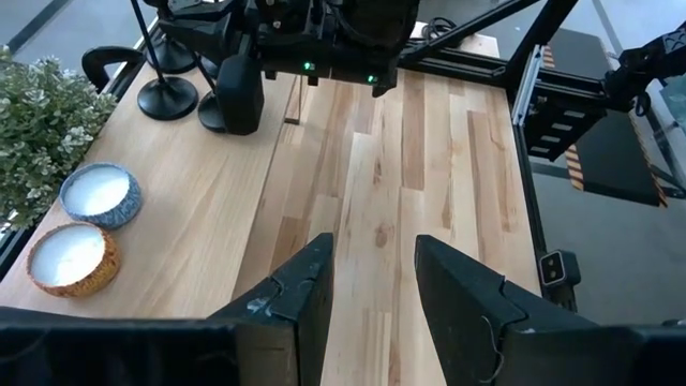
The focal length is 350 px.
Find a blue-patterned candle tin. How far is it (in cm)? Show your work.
Position in the image: (101, 199)
Edge pixels: (92, 223), (111, 163)
Size in pixels = √((111 - 92)² + (223 - 163)²) = 63 px
Real size ≈ 6.1 cm
Depth = focal length · real size / size in pixels = 350 · 6.1 / 63 = 33.9 cm
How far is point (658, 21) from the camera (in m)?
1.936
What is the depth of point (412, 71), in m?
0.738
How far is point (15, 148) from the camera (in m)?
0.322
